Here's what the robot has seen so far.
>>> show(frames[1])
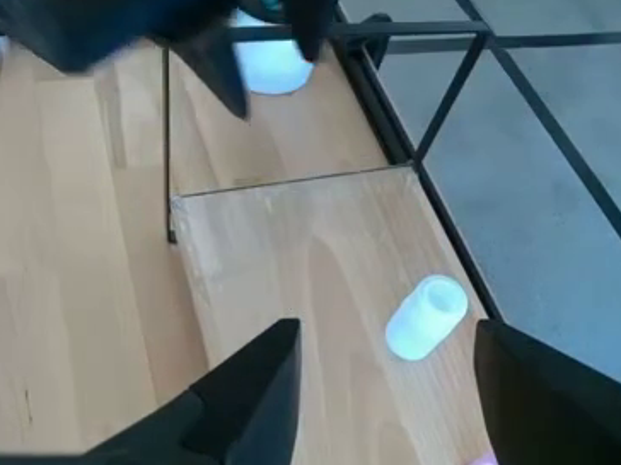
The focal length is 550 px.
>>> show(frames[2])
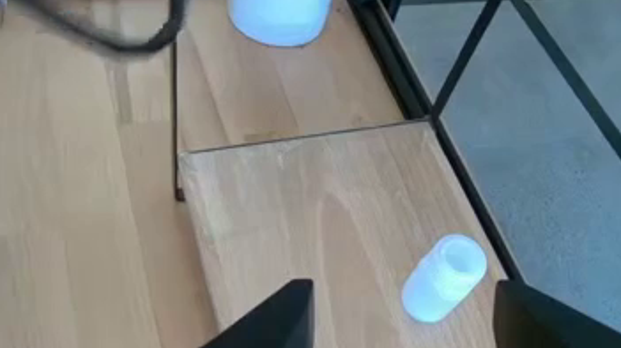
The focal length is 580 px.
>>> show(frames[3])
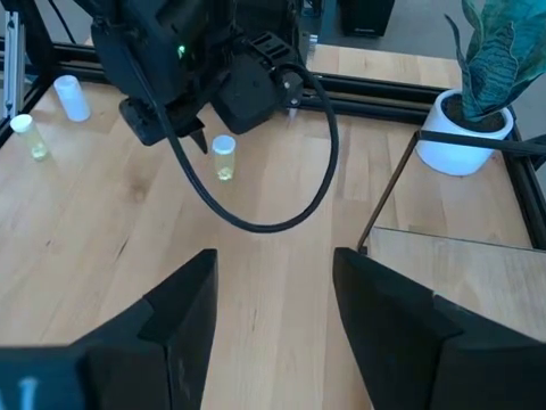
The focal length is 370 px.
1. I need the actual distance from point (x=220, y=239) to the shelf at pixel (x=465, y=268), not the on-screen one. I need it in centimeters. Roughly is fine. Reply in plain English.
The actual distance between point (x=220, y=239) and the shelf at pixel (x=465, y=268) is close to 27 cm.
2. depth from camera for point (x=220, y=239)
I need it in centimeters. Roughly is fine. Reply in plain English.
The z-distance from the camera to point (x=220, y=239) is 44 cm.
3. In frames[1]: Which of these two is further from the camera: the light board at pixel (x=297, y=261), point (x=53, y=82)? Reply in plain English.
Between the light board at pixel (x=297, y=261) and point (x=53, y=82), the object deeper in the scene is point (x=53, y=82).
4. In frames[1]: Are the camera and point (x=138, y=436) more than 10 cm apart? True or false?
False.
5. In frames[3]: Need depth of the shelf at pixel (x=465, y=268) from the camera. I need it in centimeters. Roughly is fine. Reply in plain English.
Seen from the camera, the shelf at pixel (x=465, y=268) lies at a depth of 39 cm.
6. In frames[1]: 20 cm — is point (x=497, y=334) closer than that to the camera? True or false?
True.
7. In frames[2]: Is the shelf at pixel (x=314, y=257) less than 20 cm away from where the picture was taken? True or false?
False.
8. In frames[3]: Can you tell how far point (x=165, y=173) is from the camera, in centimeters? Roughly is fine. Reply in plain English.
By my estimate, point (x=165, y=173) is 49 cm from the camera.
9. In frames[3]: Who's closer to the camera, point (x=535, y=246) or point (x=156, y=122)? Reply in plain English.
Of point (x=535, y=246) and point (x=156, y=122), the lower depth value goes to point (x=156, y=122).
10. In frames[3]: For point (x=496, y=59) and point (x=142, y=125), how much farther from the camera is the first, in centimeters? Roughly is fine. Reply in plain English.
With point (x=142, y=125) set to zero depth, point (x=496, y=59) sits at 6 cm.
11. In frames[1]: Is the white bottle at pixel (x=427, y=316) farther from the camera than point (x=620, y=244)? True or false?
False.
